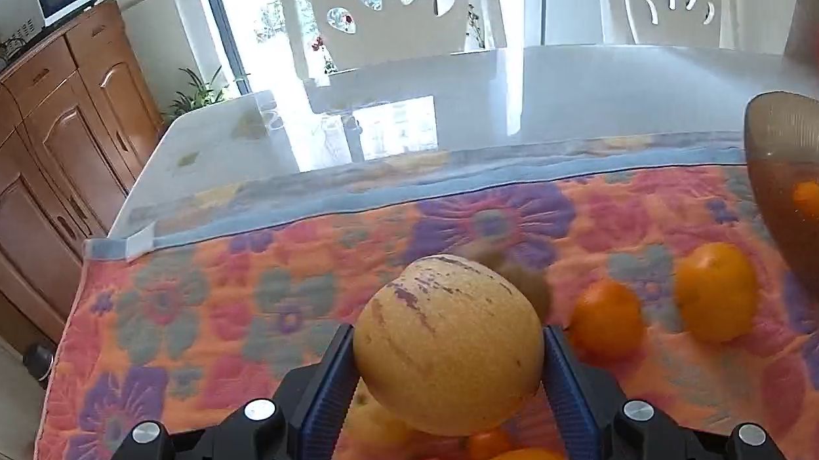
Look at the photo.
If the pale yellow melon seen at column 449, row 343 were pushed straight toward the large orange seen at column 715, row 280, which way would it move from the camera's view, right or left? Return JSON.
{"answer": "right"}
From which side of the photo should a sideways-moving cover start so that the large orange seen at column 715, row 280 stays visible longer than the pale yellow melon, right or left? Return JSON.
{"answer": "left"}
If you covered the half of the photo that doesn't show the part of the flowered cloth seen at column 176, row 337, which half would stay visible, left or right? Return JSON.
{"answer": "left"}
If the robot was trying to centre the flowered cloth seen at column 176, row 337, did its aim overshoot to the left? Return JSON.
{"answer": "no"}
